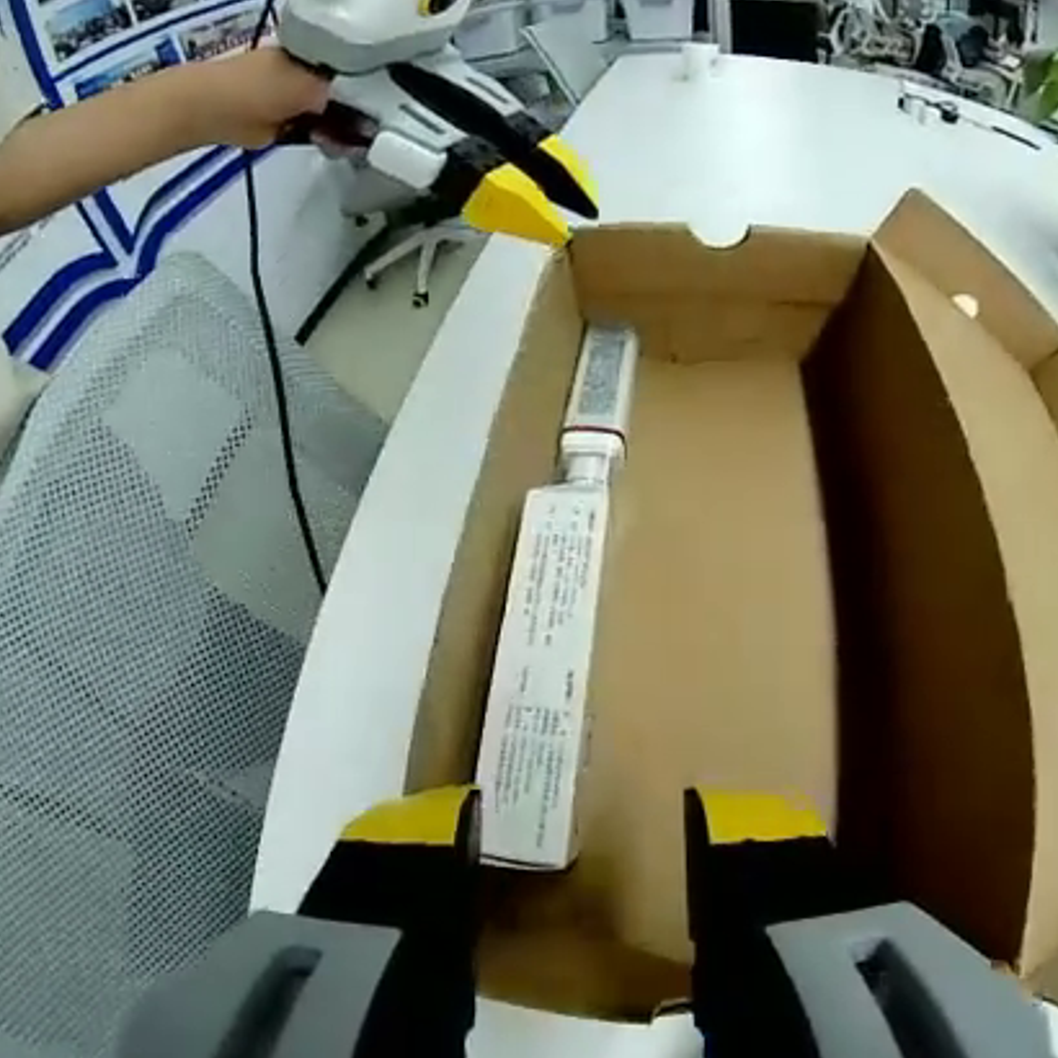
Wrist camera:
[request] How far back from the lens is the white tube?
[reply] 9.6 inches.
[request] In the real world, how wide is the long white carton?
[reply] 1.1 inches.
